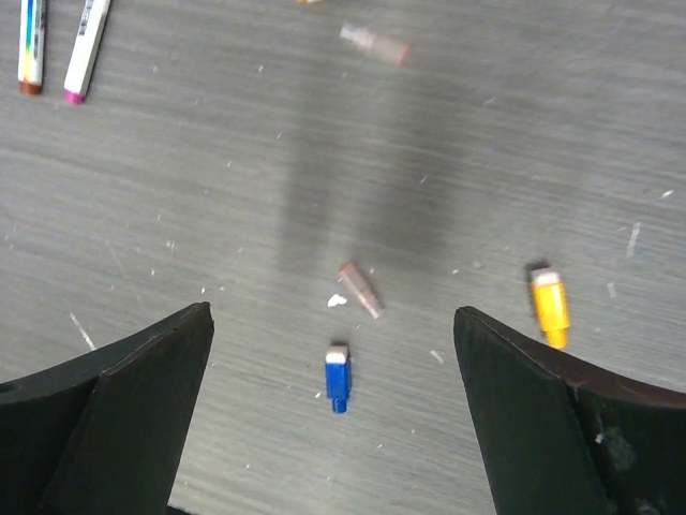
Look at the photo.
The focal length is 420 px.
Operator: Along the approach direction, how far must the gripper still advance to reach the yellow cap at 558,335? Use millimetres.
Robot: approximately 26 mm
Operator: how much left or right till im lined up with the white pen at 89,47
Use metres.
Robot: 0.132 m to the left
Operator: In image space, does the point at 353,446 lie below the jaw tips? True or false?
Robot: true
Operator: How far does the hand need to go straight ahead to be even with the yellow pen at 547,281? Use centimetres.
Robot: approximately 4.4 cm
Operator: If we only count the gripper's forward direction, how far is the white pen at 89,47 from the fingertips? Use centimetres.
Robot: approximately 15.2 cm
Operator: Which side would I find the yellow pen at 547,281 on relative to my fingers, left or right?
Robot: right
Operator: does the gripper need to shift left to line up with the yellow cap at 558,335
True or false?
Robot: false
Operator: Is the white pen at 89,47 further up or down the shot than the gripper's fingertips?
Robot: up
